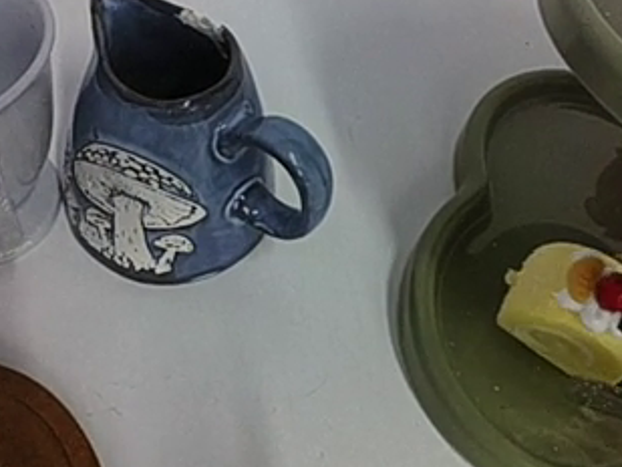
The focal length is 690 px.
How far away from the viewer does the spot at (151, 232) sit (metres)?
0.259 metres

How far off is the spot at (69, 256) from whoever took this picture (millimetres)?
283 millimetres

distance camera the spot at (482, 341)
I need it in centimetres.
27.9 centimetres

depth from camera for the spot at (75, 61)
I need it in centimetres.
34.5 centimetres

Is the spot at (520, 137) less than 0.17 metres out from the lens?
no

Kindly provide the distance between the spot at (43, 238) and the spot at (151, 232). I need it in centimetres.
6.2 centimetres

